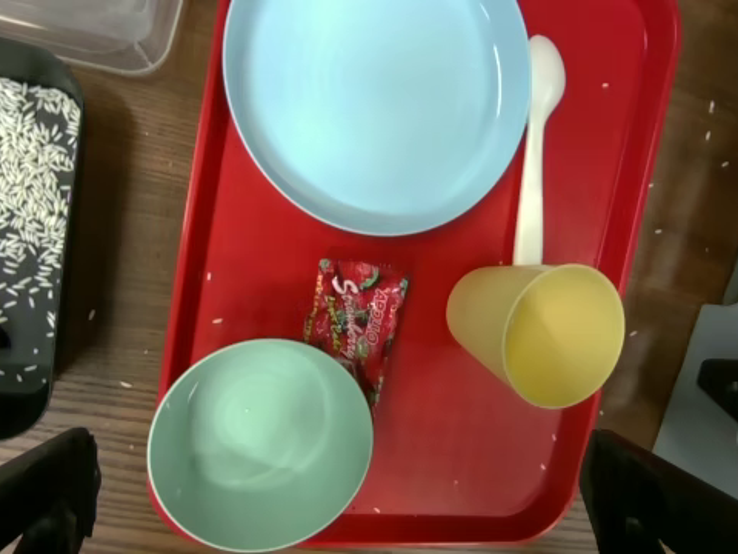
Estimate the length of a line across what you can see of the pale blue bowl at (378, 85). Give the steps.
Real span ≈ 17.9 cm
Opposite edges: (234, 117), (525, 117)
Span in the image = 525 - 234 = 291 px
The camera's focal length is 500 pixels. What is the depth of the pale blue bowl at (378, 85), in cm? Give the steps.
Distance from the camera = focal length · real span / span in the image = 500 · 17.9 / 291 = 30.8 cm
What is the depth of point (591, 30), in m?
0.335
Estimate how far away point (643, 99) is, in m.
0.349
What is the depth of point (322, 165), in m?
0.298
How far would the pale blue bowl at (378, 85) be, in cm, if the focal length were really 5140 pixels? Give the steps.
Distance from the camera = focal length · real span / span in the image = 5140 · 17.9 / 291 = 316.2 cm
